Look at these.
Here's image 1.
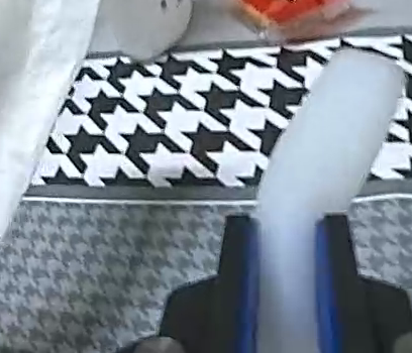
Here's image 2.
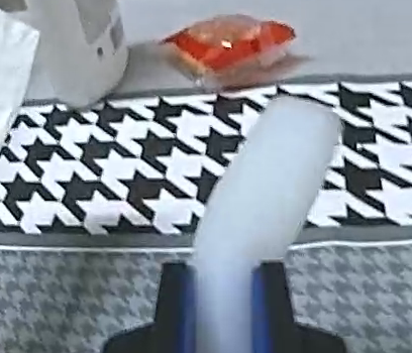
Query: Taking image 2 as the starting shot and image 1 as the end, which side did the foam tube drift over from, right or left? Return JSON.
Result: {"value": "left"}
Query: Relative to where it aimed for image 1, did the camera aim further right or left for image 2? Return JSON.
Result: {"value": "right"}
